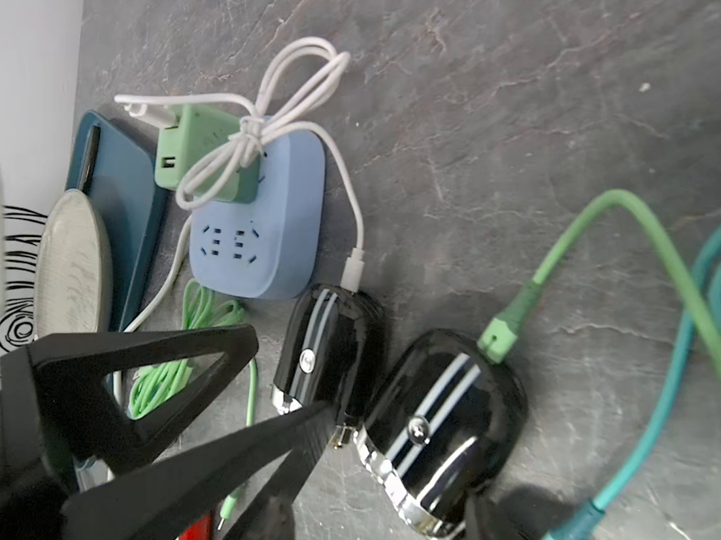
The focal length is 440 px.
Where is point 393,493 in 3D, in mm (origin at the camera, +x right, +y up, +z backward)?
(13, -83, -173)

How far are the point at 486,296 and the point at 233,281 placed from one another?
5.86 inches

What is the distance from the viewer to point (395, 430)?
0.571 ft

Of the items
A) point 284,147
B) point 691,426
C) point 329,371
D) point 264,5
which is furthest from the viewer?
point 264,5

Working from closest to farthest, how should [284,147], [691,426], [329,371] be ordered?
1. [691,426]
2. [329,371]
3. [284,147]

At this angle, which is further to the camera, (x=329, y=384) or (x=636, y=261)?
(x=329, y=384)

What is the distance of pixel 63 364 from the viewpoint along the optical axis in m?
0.16

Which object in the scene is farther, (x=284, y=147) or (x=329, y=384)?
(x=284, y=147)

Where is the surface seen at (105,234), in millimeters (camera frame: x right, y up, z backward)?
(-238, 31, -422)

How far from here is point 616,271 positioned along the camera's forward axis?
15.4 cm

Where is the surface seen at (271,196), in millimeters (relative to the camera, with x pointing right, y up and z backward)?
(-48, 37, -242)

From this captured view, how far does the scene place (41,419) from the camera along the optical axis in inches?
5.28

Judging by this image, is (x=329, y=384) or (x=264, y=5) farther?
(x=264, y=5)

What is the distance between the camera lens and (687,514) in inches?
5.36

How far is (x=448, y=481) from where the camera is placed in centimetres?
15.9

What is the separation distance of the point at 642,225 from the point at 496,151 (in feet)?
0.21

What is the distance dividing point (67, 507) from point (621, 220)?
0.597 ft

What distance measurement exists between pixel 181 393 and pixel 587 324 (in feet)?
0.56

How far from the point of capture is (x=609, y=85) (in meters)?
0.16

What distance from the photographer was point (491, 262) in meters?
0.19

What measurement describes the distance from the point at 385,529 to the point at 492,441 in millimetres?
95

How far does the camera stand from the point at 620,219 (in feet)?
0.51

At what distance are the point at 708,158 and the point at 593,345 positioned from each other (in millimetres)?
68
